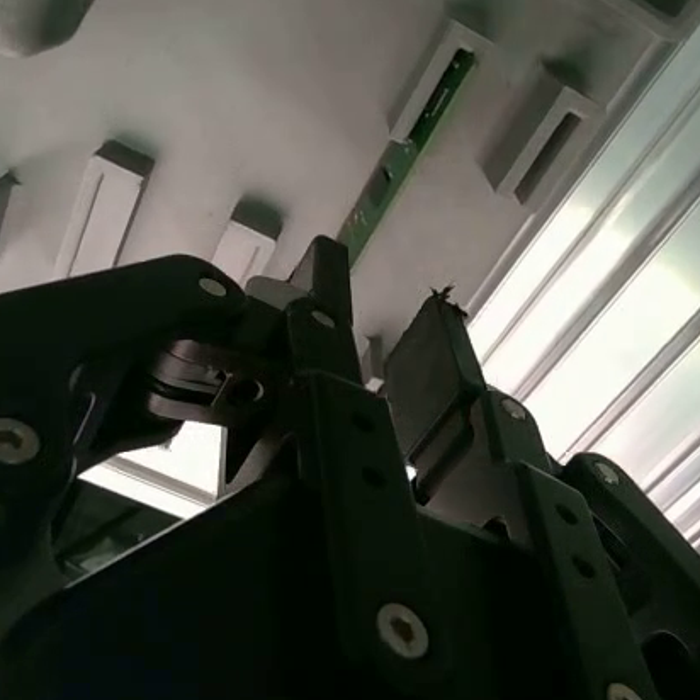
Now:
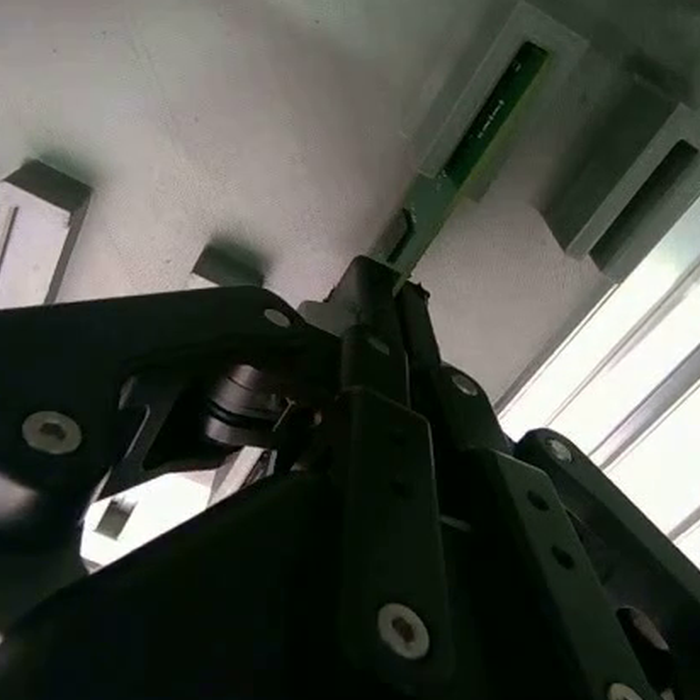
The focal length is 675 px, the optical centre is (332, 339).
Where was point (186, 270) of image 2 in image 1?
[224, 220]
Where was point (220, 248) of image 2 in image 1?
[249, 203]
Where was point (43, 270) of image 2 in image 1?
[119, 222]
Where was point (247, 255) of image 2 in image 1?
[269, 207]
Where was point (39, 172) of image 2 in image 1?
[117, 148]
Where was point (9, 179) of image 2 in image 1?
[98, 153]
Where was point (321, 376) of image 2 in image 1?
moved
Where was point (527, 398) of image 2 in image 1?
[480, 320]
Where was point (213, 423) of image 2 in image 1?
moved
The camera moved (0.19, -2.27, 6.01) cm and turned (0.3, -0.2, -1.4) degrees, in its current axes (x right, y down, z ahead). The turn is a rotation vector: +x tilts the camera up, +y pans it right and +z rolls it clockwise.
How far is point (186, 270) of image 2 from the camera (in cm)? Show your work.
In image 1: (224, 220)
Lens distortion: small
Without the rotation = (224, 220) rotated by (-0.3, 0.2, 1.4) degrees = (229, 221)
Shift in y = 221 - 270 = -49 px
Pixels from centre = 221 - 339 = -118 px
Depth = (focal length * move down - pixels from centre * move ahead) / shift = (675 * (-2.27) - (-118) * 6.01) / (-49) = (-1532.25 - (-709.18)) / (-49) = -823.07 / (-49) = 16.8 cm
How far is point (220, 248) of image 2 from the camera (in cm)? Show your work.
In image 1: (249, 203)
Lens distortion: small
Without the rotation = (249, 203) rotated by (-0.3, 0.2, 1.4) degrees = (255, 205)
Shift in y = 205 - 248 = -43 px
Pixels from centre = 205 - 339 = -134 px
Depth = (focal length * move down - pixels from centre * move ahead) / shift = (675 * (-2.27) - (-134) * 6.01) / (-43) = (-1532.25 - (-805.34)) / (-43) = -726.91 / (-43) = 16.9 cm
